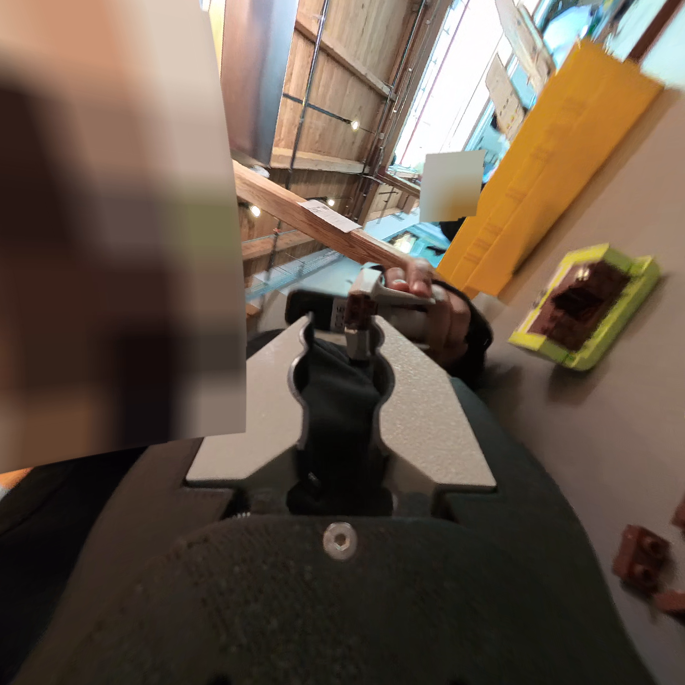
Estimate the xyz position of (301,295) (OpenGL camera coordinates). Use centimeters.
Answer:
(-4.3, 5.0, -30.3)

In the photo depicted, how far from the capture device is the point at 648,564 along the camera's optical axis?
8.2 centimetres

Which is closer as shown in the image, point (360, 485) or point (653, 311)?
point (653, 311)

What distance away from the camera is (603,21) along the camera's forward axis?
9.690 ft

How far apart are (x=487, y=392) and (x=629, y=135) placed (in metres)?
0.321

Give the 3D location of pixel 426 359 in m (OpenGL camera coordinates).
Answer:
(0.030, -0.006, -0.101)

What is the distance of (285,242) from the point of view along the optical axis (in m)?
4.438

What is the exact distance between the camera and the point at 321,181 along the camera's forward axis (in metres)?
4.892

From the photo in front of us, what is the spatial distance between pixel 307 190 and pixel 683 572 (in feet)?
17.134

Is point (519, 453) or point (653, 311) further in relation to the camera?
point (653, 311)

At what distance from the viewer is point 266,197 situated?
6.959 ft

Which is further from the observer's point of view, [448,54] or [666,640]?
[448,54]

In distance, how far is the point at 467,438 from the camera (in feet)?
0.239

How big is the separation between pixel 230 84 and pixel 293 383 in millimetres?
2803

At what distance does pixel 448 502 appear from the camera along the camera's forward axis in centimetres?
6.1

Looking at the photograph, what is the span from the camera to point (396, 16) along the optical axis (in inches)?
168.96

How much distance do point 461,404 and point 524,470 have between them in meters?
0.022

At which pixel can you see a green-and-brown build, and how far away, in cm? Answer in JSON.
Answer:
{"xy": [585, 307], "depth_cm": 16.7}
